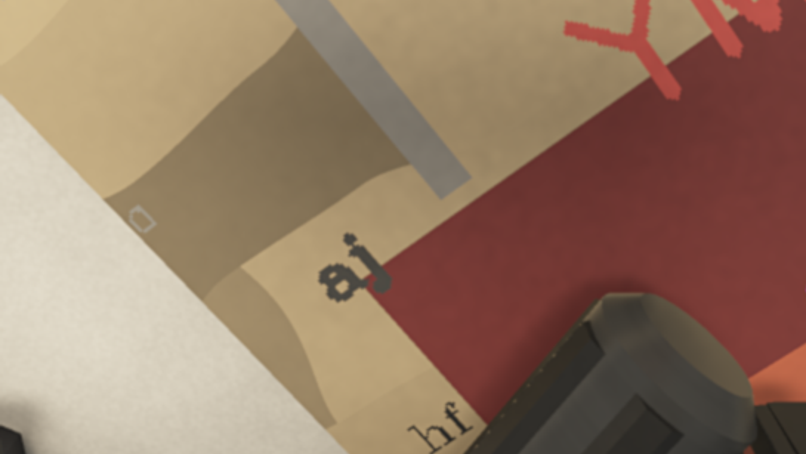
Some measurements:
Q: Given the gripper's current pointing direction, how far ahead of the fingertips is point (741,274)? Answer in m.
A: 0.007 m from the fingertips.
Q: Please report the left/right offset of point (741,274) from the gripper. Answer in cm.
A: Just about 4.4 cm right.
